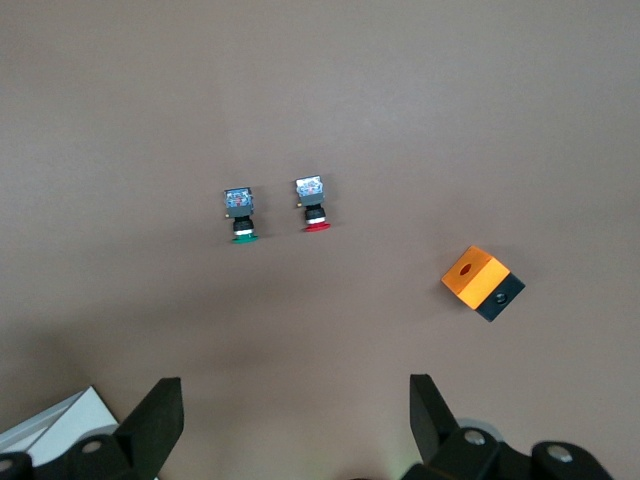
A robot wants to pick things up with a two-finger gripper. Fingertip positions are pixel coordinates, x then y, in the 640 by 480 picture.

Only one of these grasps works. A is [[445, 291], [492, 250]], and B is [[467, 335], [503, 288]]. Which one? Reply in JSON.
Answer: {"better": "A", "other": "finger_hits_object"}

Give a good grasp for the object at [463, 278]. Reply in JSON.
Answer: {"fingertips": [[464, 306], [503, 260]]}

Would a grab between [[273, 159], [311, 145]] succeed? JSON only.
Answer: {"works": false, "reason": "misses"}

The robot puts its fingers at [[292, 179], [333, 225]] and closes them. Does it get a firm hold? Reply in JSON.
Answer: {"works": true}

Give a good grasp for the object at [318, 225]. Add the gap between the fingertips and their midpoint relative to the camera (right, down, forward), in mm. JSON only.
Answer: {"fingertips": [[295, 206], [330, 199]], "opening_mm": 53, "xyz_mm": [-13, -57, 570]}

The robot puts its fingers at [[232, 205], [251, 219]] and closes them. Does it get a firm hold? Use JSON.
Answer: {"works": false, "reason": "too_narrow"}

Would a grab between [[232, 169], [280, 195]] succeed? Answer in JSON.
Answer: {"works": false, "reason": "slips"}

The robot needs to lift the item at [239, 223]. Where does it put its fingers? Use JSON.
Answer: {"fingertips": [[225, 215], [261, 211]]}

